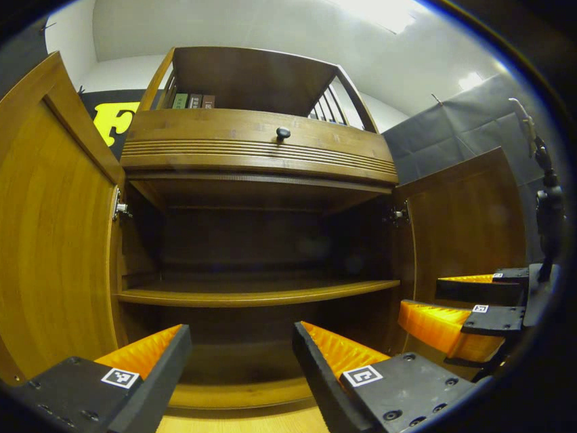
<question>Would you say the point at <254, 146> or the books at <193, 101> is farther from the camera?</question>
<answer>The books.</answer>
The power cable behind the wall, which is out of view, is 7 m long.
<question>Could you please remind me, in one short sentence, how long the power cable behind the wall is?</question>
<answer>The power cable behind the wall is 7 m long.</answer>
<question>Determine whether pixel <404, 277> is positioned at a distance of less than 60 cm from the camera. True or false?</question>
<answer>True.</answer>
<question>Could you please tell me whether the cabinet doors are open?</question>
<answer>Yes, the cabinet doors are open.</answer>
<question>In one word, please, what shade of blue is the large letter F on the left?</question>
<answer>Yellow</answer>
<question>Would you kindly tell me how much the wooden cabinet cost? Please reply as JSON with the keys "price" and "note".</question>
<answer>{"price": null, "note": "I'm sorry, but the photo doesn't show what the cabinet cost."}</answer>
<question>Can you tell me whether pixel <285, 366> or pixel <130, 261> is closer to the camera?</question>
<answer>Pixel <130, 261>.</answer>
